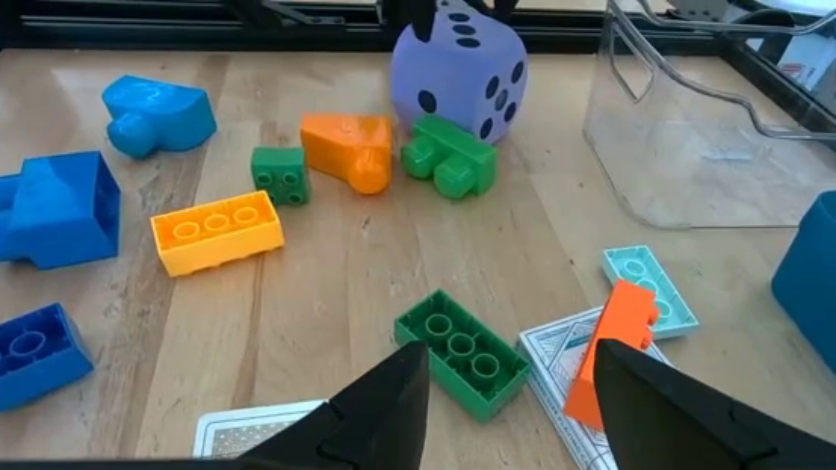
In this picture, the purple die is positioned, with respect to the dark green brick at (277, 166), to the right.
The sideways direction that takes the gripper away from the orange brick at (345, 141) is right.
Sliding the dark green brick at (277, 166) over to the purple die would move it in the image in this vertical direction: up.
